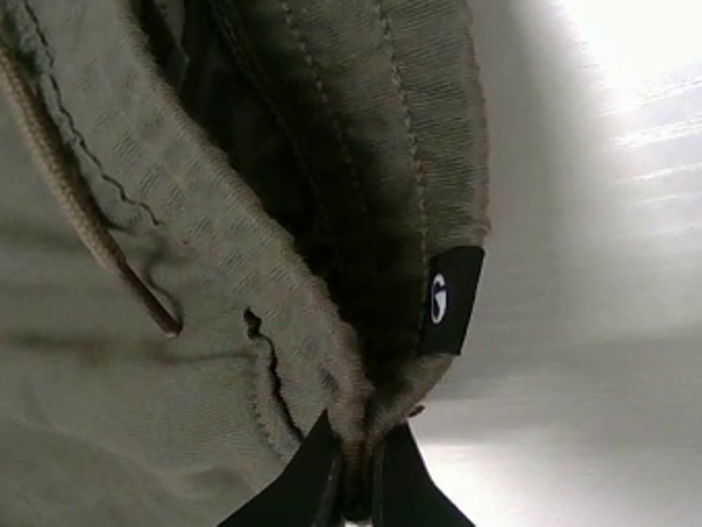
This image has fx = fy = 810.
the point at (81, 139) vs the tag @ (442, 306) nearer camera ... tag @ (442, 306)
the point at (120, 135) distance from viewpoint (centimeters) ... 18
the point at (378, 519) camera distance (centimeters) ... 9
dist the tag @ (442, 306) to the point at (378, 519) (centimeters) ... 6
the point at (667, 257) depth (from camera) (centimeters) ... 15
